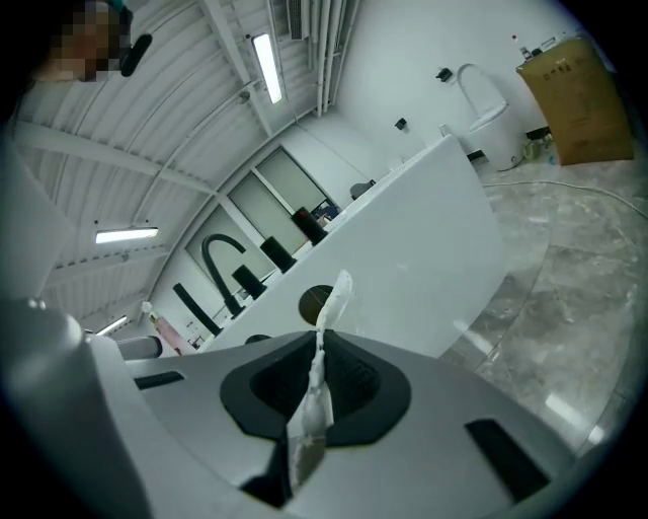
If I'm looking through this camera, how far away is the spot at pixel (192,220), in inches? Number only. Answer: 122.5
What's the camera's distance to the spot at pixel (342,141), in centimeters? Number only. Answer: 302.1
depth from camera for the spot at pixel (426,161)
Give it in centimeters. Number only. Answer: 30.5
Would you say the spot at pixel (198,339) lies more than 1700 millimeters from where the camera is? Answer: Yes.
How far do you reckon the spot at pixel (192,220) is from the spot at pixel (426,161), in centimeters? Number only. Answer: 456.3
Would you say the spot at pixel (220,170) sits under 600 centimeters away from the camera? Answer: Yes.
